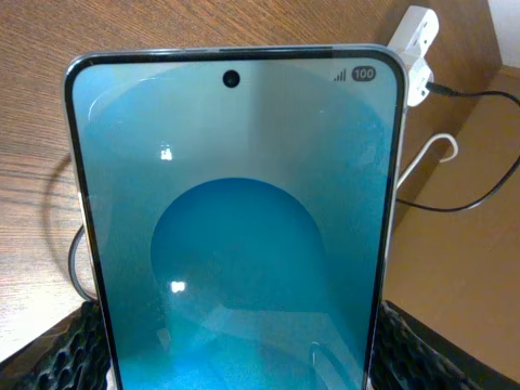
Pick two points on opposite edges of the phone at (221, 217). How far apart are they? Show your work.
Actual size ~ 7.1 cm
Opposite edges: (83, 217), (391, 217)
Apparent size = 391 - 83 = 308 px
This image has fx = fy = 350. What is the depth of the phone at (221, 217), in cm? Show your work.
Distance from the camera = focal length * actual size / apparent size = 350 * 7.1 / 308 = 8.1 cm
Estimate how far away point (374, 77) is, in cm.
7.1
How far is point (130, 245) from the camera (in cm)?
8.3
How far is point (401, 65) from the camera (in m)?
0.07
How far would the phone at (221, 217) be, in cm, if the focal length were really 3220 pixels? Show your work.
Distance from the camera = focal length * actual size / apparent size = 3220 * 7.1 / 308 = 74.2 cm
